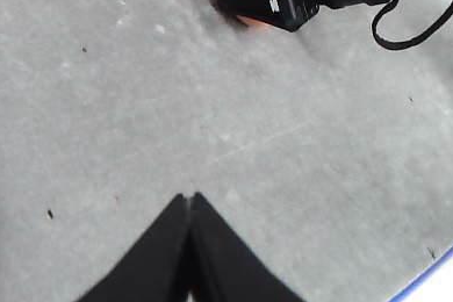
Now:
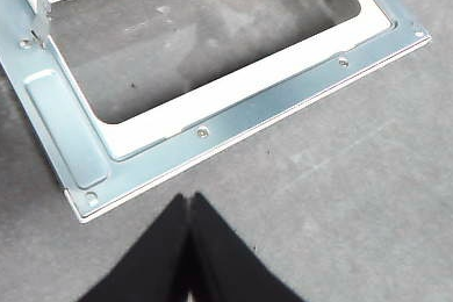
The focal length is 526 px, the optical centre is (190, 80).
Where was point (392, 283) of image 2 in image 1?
[300, 257]
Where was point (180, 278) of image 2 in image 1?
on the gripper
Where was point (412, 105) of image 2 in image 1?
[328, 112]
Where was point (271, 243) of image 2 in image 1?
hidden
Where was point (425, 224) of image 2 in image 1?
[332, 212]
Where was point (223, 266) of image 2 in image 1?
on the gripper
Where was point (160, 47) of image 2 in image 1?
[113, 22]
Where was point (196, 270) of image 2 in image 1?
on the gripper
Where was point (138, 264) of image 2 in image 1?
on the gripper
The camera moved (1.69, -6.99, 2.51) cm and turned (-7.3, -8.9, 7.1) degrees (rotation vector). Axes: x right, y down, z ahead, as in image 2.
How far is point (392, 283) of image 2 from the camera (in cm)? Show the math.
Match in image 1: (300, 257)
Lens distortion: small
Corrected for the turn = (300, 257) rotated by (7.3, 8.9, -7.1) degrees = (401, 172)
Shift in y = 172 - 283 = -111 px
Pixels from centre = 172 - 80 = 92 px
Depth = (focal length * move down - pixels from centre * move ahead) / shift = (526 * (-6.99) - 92 * 2.51) / (-111) = (-3676.74 - 230.92) / (-111) = -3907.66 / (-111) = 35.2 cm
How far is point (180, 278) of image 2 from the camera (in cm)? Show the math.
Match in image 1: it moves with the camera, so can't triangulate
Depth by eye ≈ 10.1 cm
